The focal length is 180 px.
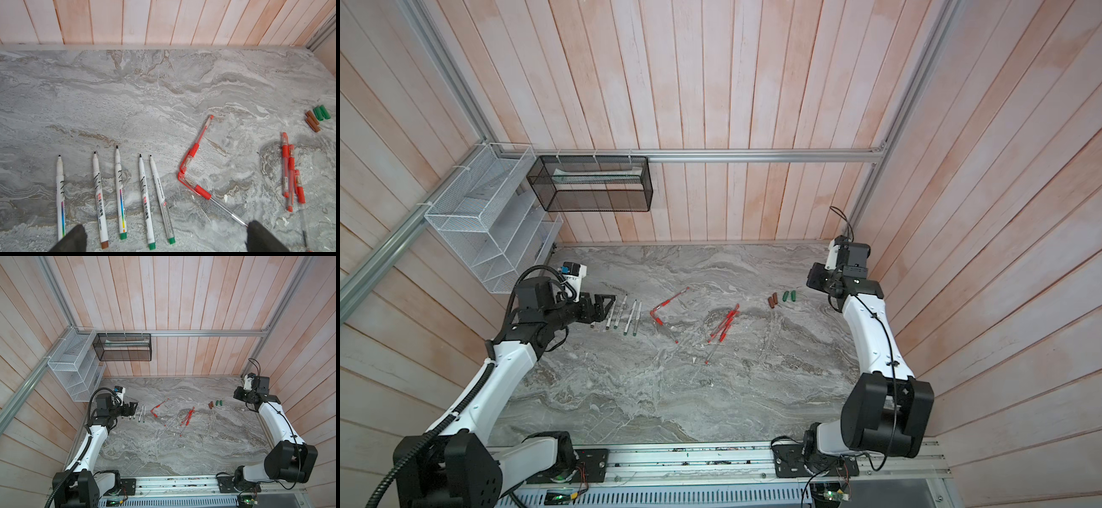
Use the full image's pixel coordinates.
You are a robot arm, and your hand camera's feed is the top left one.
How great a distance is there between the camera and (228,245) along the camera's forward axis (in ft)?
0.92

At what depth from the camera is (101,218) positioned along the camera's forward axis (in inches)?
9.76

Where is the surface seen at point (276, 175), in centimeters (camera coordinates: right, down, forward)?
(22.4, 9.5, 37.2)

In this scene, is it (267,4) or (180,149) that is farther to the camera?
(267,4)

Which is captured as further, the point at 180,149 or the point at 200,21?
the point at 200,21

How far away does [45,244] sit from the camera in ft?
0.74

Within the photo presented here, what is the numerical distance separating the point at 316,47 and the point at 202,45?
0.52 meters

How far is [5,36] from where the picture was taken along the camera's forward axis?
37.9 cm

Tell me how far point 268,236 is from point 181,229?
0.23 meters

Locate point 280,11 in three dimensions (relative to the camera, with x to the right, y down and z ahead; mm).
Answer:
(354, -339, 577)

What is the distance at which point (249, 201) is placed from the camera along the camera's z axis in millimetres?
327

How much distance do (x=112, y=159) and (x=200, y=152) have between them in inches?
6.48

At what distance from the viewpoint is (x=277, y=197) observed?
0.35 meters

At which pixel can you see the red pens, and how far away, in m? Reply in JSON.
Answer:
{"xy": [285, 164], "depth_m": 0.381}

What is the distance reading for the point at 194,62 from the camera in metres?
0.49

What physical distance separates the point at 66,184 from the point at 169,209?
16.3 cm

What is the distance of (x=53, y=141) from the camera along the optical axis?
0.29 metres

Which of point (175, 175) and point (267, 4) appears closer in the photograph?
point (175, 175)
